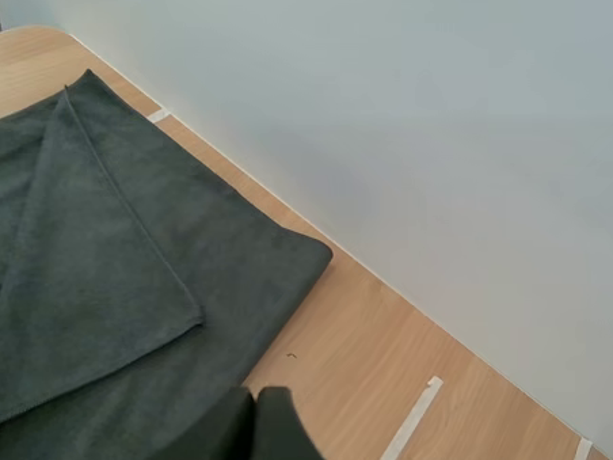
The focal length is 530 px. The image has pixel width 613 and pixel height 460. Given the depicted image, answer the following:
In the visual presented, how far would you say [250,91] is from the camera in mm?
567

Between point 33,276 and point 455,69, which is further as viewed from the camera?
point 33,276

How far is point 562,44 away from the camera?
361mm

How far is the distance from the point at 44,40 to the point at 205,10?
268mm

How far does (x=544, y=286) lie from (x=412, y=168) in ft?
0.526

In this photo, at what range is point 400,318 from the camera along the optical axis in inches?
22.16

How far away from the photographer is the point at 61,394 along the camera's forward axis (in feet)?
1.345

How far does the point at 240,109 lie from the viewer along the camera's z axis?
23.18 inches

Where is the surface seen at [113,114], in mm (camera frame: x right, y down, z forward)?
(-225, -133, 628)

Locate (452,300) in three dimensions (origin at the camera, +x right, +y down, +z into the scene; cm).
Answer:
(15.2, 7.4, 54.2)

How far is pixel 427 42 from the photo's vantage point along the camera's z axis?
1.380ft

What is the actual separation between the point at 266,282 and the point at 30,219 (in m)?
0.232

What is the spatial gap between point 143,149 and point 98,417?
1.016 ft

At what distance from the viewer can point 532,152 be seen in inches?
16.19

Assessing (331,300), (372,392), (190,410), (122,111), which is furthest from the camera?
(122,111)

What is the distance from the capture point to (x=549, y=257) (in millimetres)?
447

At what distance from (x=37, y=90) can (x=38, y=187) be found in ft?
0.523

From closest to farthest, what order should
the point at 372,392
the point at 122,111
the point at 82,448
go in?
the point at 82,448, the point at 372,392, the point at 122,111

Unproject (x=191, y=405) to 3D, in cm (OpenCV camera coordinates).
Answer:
(-9.7, 14.9, 43.8)

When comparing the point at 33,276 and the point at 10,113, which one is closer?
the point at 33,276

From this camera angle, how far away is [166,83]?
0.642 meters

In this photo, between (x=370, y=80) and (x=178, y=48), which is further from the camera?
(x=178, y=48)

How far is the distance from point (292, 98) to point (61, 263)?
10.62 inches
